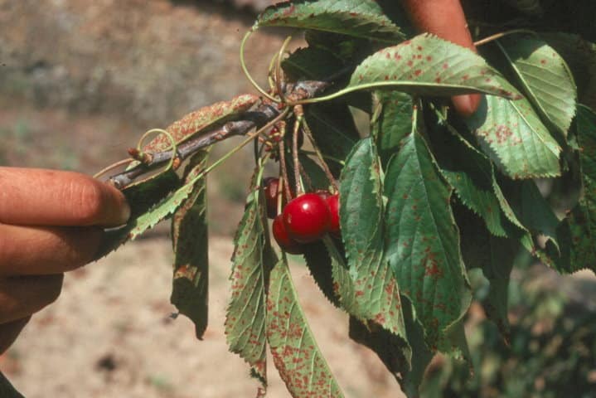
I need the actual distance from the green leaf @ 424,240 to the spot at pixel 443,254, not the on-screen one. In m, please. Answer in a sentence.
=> The real-world distance between the green leaf @ 424,240 and the spot at pixel 443,254 is approximately 0.009 meters.
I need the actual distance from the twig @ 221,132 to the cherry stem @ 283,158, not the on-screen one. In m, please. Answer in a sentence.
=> The real-world distance between the twig @ 221,132 and the cherry stem @ 283,158 is approximately 0.028 meters.
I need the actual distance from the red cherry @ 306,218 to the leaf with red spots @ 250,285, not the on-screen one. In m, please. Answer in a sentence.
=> The real-world distance between the red cherry @ 306,218 and the leaf with red spots @ 250,285 is approximately 0.043 meters.
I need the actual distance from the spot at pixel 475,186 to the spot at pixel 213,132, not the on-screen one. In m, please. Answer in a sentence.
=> The real-world distance between the spot at pixel 475,186 and the spot at pixel 213,132 is approximately 0.108 meters.
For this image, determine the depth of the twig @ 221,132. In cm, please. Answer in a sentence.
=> The camera sees the twig @ 221,132 at a depth of 47.3 centimeters.
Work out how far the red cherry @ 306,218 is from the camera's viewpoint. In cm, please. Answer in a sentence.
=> The distance from the camera to the red cherry @ 306,218 is 45.5 centimeters.
